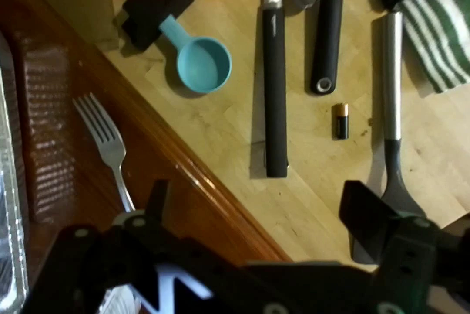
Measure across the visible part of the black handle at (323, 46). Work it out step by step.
True span ≈ 2.8 cm
Opposite edges: (315, 45), (338, 48)
Apparent span = √((338 − 315)² + (48 − 45)²) = 23 px
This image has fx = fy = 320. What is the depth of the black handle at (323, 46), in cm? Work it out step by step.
Depth = focal length × true span / apparent span = 320 × 2.8 / 23 = 39.0 cm
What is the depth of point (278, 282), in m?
0.088
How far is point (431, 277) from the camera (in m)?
0.083
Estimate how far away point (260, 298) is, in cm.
7.2
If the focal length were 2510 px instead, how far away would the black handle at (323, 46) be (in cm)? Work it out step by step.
Depth = focal length × true span / apparent span = 2510 × 2.8 / 23 = 305.6 cm
